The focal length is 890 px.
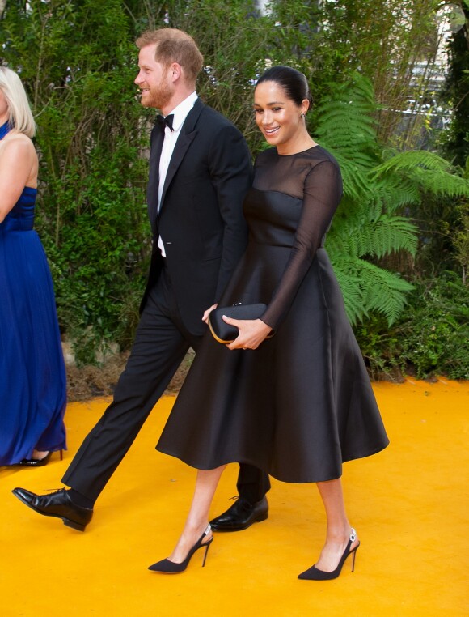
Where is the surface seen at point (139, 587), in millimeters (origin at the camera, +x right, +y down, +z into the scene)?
(-370, 1086, 3480)

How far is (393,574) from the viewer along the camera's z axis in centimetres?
366

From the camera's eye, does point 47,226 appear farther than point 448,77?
No

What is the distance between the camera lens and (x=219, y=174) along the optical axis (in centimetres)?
364

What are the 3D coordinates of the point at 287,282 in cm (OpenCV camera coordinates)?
(19, -10, 326)

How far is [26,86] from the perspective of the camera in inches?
252

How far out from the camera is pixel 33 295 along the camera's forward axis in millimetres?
4773

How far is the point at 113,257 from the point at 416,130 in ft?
10.1

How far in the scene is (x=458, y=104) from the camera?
793 centimetres

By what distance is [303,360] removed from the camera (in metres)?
3.38

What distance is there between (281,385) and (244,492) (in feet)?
3.00

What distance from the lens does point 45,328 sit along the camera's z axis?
4820mm

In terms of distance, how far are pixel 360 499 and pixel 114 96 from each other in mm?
3536

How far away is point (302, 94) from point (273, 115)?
0.15m

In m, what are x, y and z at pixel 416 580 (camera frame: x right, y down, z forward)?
(0.74, 1.10, 3.61)

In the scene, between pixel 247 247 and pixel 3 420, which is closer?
pixel 247 247

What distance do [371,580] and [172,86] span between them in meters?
2.19

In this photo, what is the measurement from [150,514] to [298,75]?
214 centimetres

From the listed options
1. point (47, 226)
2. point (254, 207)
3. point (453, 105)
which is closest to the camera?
point (254, 207)

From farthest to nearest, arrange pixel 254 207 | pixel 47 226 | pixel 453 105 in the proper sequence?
pixel 453 105 → pixel 47 226 → pixel 254 207

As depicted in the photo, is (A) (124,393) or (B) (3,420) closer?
(A) (124,393)

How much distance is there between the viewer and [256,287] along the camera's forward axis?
11.4ft

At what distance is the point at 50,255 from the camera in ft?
21.2
